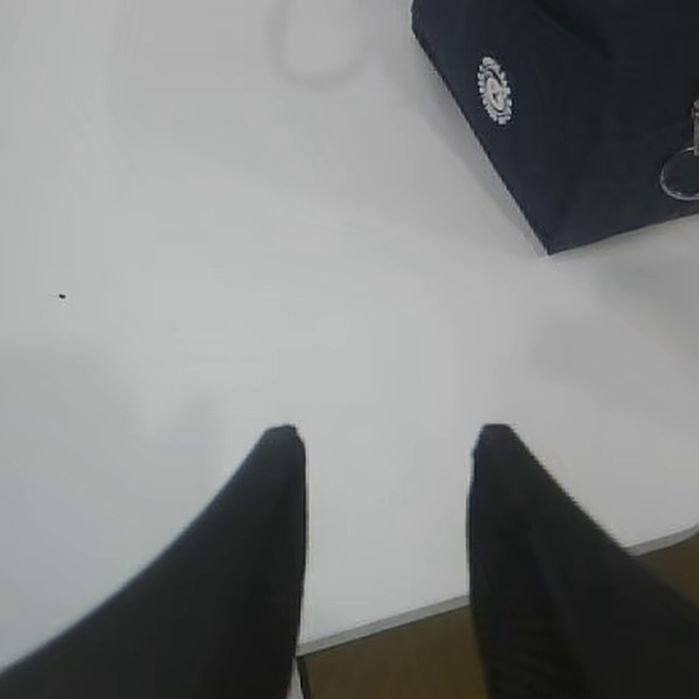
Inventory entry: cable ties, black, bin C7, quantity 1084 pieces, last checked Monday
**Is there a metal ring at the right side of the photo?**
Yes, a thin metal ring is visible against the dark fabric.

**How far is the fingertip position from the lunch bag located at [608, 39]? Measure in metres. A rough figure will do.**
Measured from the fingertips, the lunch bag located at [608, 39] is 0.27 metres away.

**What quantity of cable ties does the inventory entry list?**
The entry lists 1084 pieces.

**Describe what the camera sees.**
The view looks down on a mostly bare white tabletop, with two dark gripper fingers reaching in from the bottom. A dark navy fabric item with a round white emblem sits at the top right, partly out of frame. A brown surface shows beyond the table's edge at the bottom.

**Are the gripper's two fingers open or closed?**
Open, with a gap between them.

